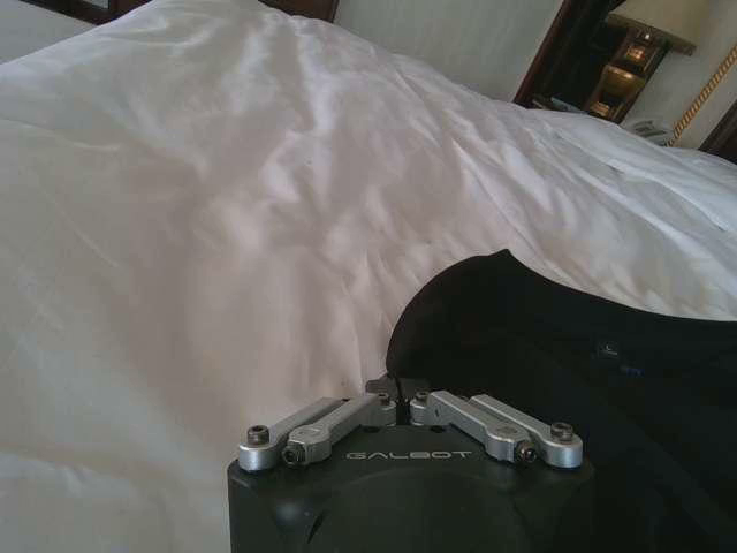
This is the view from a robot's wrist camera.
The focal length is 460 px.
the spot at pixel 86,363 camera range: 15.4 cm.
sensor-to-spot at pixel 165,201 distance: 26.7 cm.
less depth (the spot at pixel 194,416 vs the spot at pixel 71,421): The spot at pixel 71,421.
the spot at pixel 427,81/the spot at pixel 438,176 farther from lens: The spot at pixel 427,81.
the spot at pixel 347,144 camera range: 46.4 cm.
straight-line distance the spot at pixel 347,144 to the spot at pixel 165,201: 23.9 cm.
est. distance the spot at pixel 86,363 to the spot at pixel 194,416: 4.1 cm.
